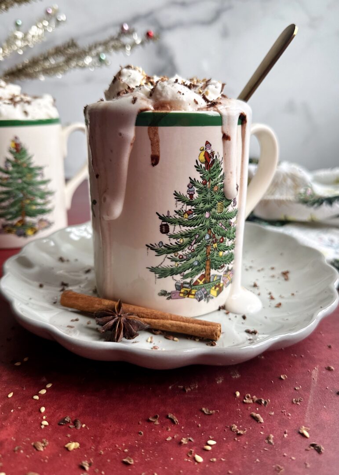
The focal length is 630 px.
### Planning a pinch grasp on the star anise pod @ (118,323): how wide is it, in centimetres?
2.3 centimetres

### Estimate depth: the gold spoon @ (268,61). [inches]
11.6 inches

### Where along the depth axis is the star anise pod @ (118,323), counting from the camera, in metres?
0.273 metres

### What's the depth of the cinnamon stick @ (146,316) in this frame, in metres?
0.286 metres

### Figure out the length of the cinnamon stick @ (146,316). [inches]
2.9 inches

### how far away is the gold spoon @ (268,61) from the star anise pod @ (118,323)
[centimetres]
14.0 centimetres

